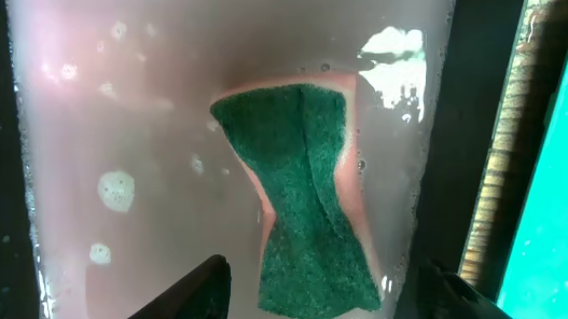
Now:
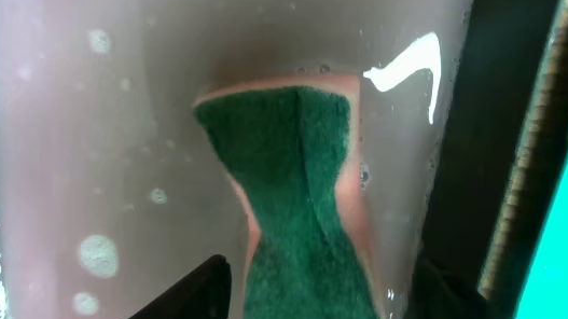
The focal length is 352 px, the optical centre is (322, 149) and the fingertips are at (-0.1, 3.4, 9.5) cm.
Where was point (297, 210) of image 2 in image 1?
[302, 192]
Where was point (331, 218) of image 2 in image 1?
[331, 199]
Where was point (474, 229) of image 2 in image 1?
[458, 205]
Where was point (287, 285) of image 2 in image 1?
[296, 257]
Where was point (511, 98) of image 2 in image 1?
[487, 89]
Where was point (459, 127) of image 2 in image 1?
[446, 114]
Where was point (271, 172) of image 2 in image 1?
[279, 160]
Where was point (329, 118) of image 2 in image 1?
[328, 111]
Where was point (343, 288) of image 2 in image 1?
[344, 260]
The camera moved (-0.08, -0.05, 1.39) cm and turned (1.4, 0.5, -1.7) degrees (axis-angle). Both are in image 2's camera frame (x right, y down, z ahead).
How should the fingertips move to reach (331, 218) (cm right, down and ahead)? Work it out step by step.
In image 1: (331, 199)
Lens distortion: small
Corrected for the turn = (331, 199) rotated by (-1.4, -0.5, 1.7) degrees = (326, 208)
Disparity in y = 208 - 218 = -10 px
Pixels from centre = 208 - 149 = 59 px
Depth = (focal length * move down - pixels from centre * move ahead) / disparity = (352 * (-0.05) - 59 * 1.39) / (-10) = (-17.6 - 82.01) / (-10) = -99.61 / (-10) = 10.0 cm
Right of the camera = (x - centre x) * depth / focal length = (331 - 322) * 10.0 / 352 = 0.3 cm
Down from the camera = (y - centre y) * depth / focal length = (218 - 149) * 10.0 / 352 = 2.0 cm
From the fingertips = (right, down, depth) - fingertips = (0.3, 2.0, 10.0) - (-0.1, 3.4, 9.5) = (0.4, -1.4, 0.5) cm
Would the fingertips close on that exact spot? maybe
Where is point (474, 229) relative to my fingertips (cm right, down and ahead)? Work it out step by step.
In image 1: (458, 205)
Lens distortion: small
Corrected for the turn = (458, 205) rotated by (-1.4, -0.5, 1.7) degrees = (453, 218)
Disparity in x = 453 - 474 = -21 px
Pixels from centre = 453 - 322 = 131 px
Depth = (focal length * move right - pixels from centre * move ahead) / disparity = (352 * (-0.08) - 131 * 1.39) / (-21) = (-28.16 - 182.09) / (-21) = -210.25 / (-21) = 10.0 cm
Right of the camera = (x - centre x) * depth / focal length = (474 - 322) * 10.0 / 352 = 4.3 cm
Down from the camera = (y - centre y) * depth / focal length = (229 - 149) * 10.0 / 352 = 2.3 cm
From the fingertips = (right, down, depth) - fingertips = (4.3, 2.3, 10.0) - (-0.1, 3.4, 9.5) = (4.4, -1.1, 0.5) cm
Would the fingertips close on that exact spot? maybe
